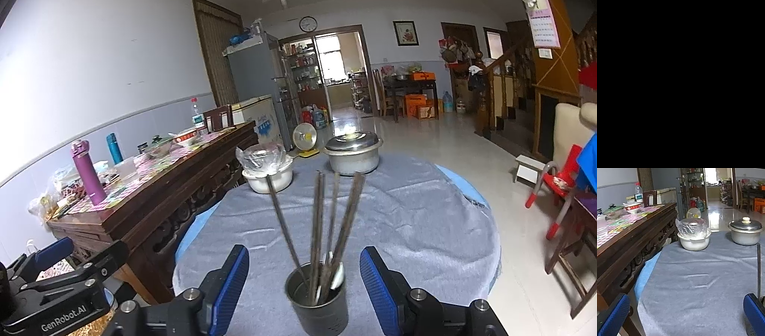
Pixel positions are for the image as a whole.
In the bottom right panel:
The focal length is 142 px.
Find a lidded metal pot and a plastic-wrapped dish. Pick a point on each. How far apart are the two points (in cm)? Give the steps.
Lidded metal pot: at (746, 232), depth ≈ 70.4 cm
Plastic-wrapped dish: at (694, 237), depth ≈ 70.6 cm
Gap across the image ≈ 28.3 cm
Depth gap = 70.6 − 70.4 = 0.2 cm
Straight-line distance = √(gap across the image² + depth gap²) = √(28.3² + 0.2²) = 28.3 cm
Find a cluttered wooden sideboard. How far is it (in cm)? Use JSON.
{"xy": [598, 244], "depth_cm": 44.5}
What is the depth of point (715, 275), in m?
0.560
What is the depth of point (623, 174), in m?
1.889
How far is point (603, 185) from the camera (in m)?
1.490
